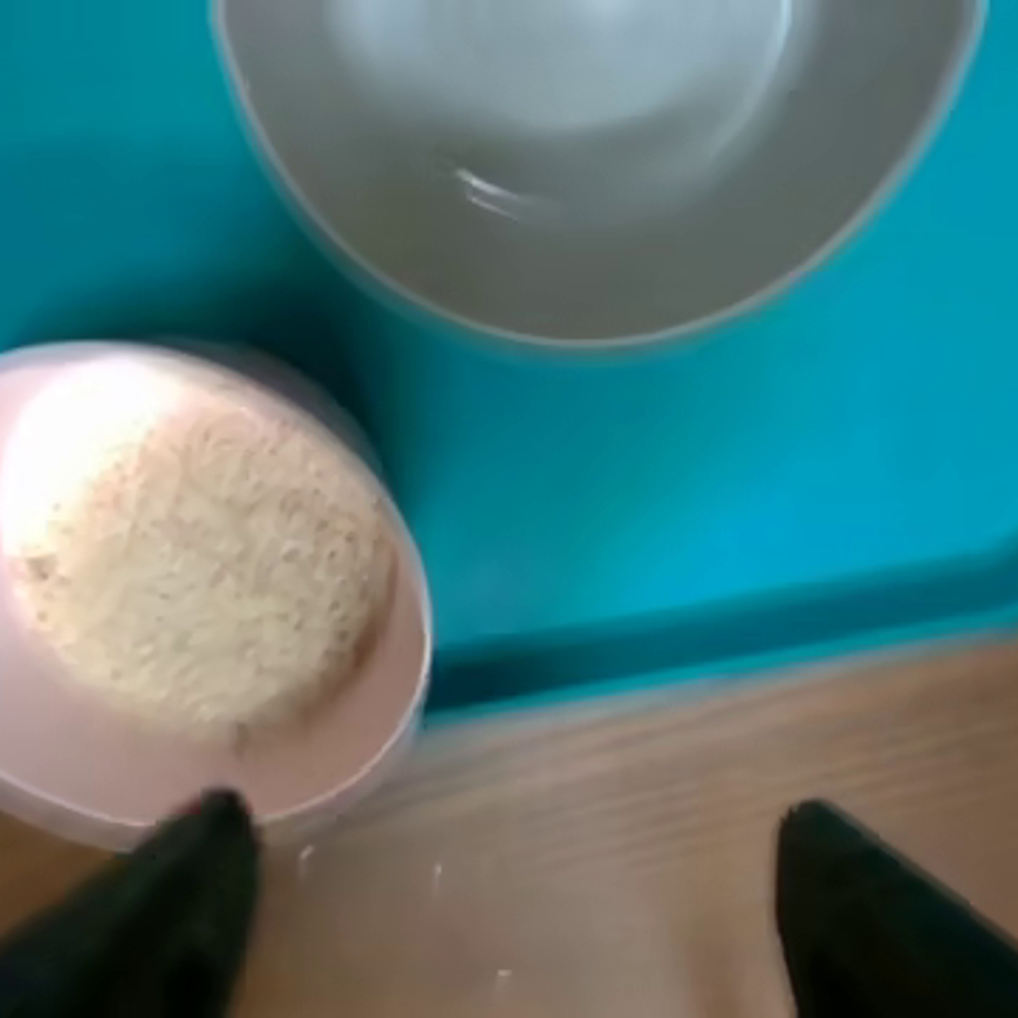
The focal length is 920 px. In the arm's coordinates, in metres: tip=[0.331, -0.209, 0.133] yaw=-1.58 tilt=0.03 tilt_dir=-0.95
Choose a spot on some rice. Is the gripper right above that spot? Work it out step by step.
Rice: pixel (199, 550)
Going straight down, the gripper lands at: (500, 408)
Gap right in the picture ≈ -0.074 m
Gap up in the picture ≈ -0.033 m
Picture right, in the arm's axes = (cos(yaw), sin(yaw)) = (cos(-1.58), sin(-1.58)) = (-0.009, -1.000)
Picture up, in the arm's axes = (-sin(yaw), cos(yaw)) = (1.000, -0.009)
Move = gap right · picture right + gap up · picture up = -0.074 · (-0.009, -1.000) + (-0.033) · (1.000, -0.009) = (-0.032, 0.074) m
Target = tip + move = (0.331, -0.209) + (-0.032, 0.074) = (0.299, -0.135) m
Distance to move = √((-0.032)² + 0.074²) = 0.081 m
Lined up (within 0.02 m)? 0.081 ≥ 0.02, so no
